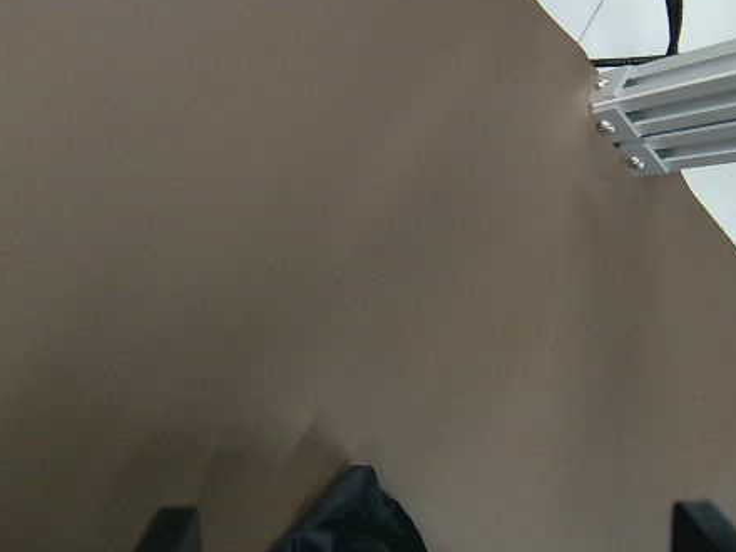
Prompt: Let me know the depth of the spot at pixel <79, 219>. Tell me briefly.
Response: Roughly 298 millimetres from the viewpoint.

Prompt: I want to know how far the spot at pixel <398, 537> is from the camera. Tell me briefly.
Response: It's 360 millimetres away.

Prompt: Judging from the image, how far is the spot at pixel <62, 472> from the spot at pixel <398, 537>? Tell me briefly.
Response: approx 151 millimetres

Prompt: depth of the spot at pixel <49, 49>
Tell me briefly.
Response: The spot at pixel <49, 49> sits about 293 millimetres away.

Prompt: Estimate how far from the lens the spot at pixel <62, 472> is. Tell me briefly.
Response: The depth is 289 millimetres.

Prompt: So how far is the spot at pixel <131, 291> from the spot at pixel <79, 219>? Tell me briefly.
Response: roughly 34 millimetres

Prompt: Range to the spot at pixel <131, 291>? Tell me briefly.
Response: 307 millimetres.

